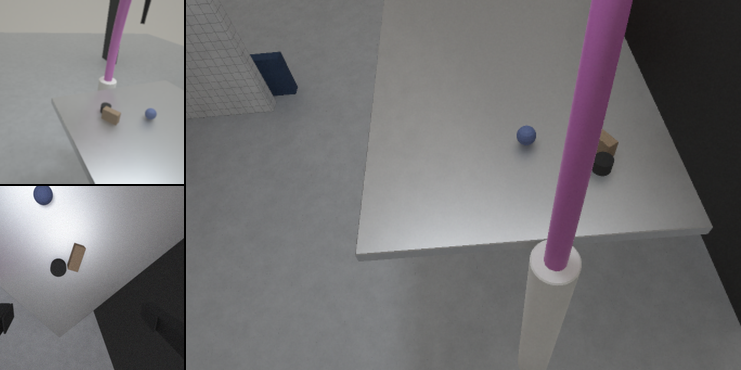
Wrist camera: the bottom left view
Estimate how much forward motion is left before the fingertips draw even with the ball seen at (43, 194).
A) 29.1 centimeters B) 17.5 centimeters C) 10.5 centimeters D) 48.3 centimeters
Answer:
A) 29.1 centimeters
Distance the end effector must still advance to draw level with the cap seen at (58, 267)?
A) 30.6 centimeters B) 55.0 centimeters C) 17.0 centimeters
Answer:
A) 30.6 centimeters
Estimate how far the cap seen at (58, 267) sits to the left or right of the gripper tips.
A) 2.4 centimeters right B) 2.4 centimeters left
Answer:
B) 2.4 centimeters left
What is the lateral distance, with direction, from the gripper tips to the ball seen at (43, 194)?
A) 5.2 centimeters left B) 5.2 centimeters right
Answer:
A) 5.2 centimeters left
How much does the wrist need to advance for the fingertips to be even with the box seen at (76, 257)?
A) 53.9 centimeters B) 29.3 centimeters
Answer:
B) 29.3 centimeters
